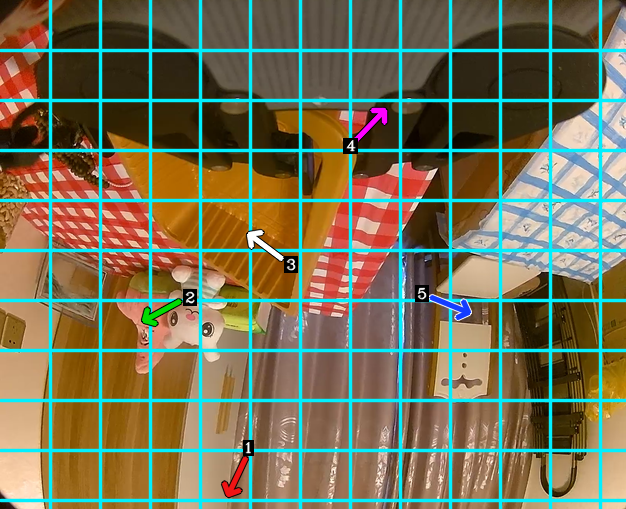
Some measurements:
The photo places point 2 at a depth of 57 centimetres.
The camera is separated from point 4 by 6 centimetres.
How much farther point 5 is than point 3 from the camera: 127 centimetres.
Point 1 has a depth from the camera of 107 centimetres.
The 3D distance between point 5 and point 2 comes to 169 centimetres.
